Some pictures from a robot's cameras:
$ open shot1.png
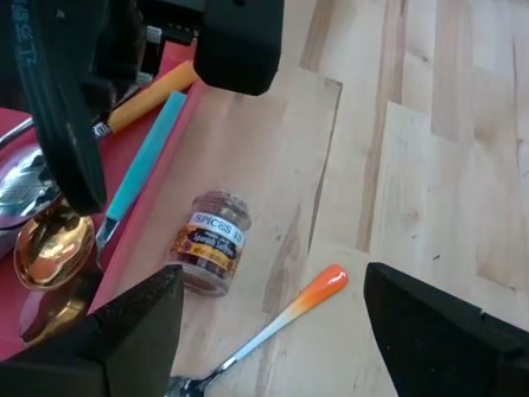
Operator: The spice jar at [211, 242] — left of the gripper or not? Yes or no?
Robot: Yes.
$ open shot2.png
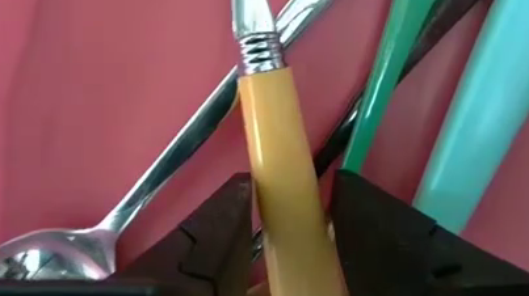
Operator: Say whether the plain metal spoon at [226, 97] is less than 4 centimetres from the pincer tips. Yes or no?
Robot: Yes.
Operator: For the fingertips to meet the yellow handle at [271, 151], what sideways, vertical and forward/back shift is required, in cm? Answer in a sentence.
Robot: Head 0.6 centimetres to the left, 1.4 centimetres up and 0.7 centimetres back.
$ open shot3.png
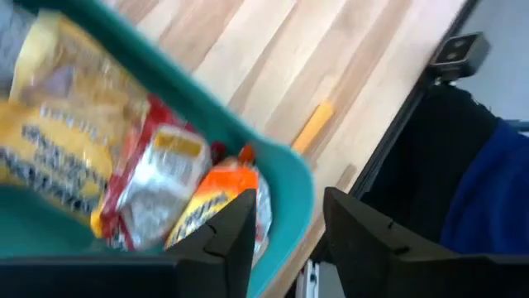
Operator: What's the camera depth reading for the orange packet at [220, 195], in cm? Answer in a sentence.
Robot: It's 20.7 centimetres away.
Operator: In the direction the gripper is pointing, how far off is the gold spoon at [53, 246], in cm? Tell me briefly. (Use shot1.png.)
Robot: 9.3 centimetres ahead.
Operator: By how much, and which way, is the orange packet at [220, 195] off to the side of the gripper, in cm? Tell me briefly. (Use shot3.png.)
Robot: About 4.6 centimetres to the left.
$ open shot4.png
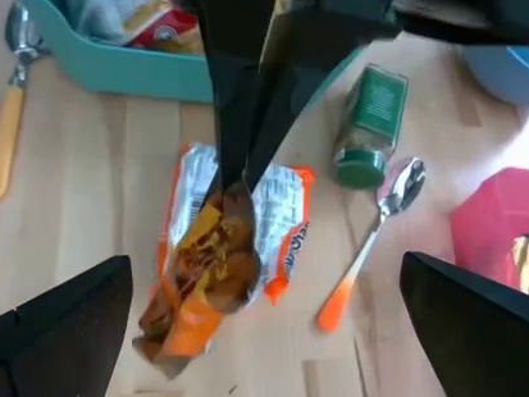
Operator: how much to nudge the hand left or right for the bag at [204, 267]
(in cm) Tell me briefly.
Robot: Probably 2.3 centimetres to the left.
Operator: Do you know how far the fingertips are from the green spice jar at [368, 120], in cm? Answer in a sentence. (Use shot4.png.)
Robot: That's about 27.2 centimetres.
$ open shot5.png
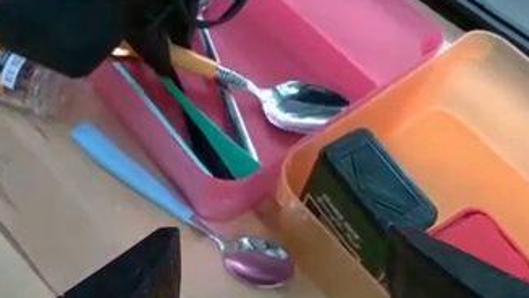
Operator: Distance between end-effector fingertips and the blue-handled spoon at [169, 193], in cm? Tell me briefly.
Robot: About 21.0 centimetres straight-line.
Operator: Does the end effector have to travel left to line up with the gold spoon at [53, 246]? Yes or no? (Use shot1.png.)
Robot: Yes.
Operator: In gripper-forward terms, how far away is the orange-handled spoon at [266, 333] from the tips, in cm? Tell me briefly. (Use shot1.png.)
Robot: Roughly 10.1 centimetres ahead of the tips.
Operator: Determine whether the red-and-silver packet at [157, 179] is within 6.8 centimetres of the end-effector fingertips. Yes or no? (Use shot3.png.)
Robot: No.
